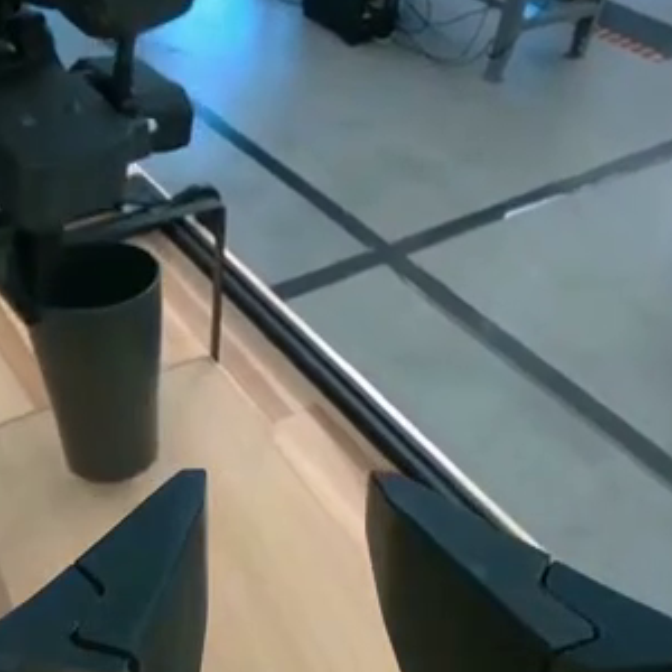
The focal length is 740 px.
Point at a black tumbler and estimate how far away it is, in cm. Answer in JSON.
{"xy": [101, 361], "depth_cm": 40.4}
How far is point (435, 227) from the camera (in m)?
2.382
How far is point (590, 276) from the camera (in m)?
2.216
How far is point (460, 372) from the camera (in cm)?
188.1
